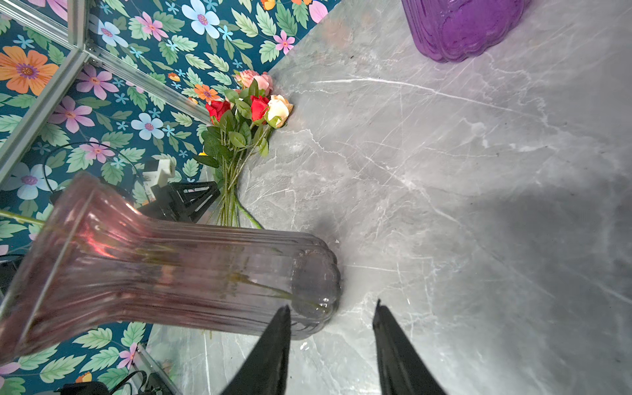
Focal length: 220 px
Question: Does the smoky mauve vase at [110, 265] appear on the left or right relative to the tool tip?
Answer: left

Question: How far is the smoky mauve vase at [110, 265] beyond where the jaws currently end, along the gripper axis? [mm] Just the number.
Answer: 27

